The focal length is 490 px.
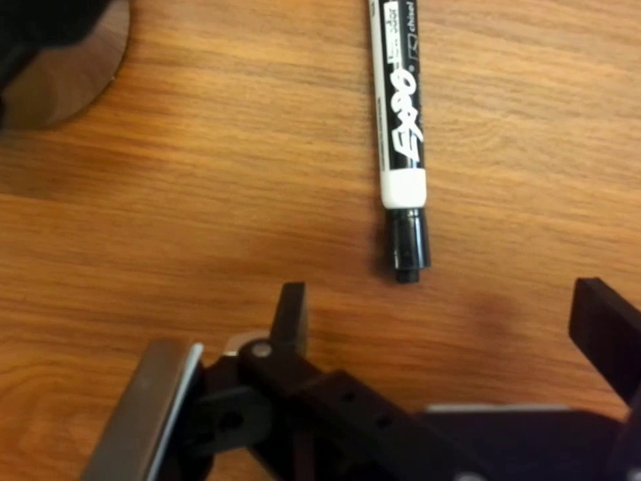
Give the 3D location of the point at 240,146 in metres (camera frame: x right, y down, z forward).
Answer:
(-0.032, -0.038, 0.201)

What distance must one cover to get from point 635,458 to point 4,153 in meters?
0.23

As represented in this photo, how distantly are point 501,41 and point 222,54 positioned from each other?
4.41 inches

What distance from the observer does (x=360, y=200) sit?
19.9 centimetres

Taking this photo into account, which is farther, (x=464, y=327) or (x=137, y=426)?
(x=464, y=327)

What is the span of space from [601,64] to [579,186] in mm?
49

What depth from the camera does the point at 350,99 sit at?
197 mm

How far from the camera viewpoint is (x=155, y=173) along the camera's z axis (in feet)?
0.67

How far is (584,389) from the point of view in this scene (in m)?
0.20

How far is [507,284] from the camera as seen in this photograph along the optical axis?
7.72 inches

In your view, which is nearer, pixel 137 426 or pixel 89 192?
pixel 137 426

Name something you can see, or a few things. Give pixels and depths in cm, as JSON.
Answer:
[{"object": "marker", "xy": [402, 133], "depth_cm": 18.5}]

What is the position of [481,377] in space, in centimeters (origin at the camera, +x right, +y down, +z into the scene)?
(6.7, 5.7, 19.9)

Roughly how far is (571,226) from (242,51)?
15.1cm

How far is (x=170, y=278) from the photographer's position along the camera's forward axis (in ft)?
0.68

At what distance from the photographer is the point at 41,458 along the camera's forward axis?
0.21m

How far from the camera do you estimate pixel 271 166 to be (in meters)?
0.20
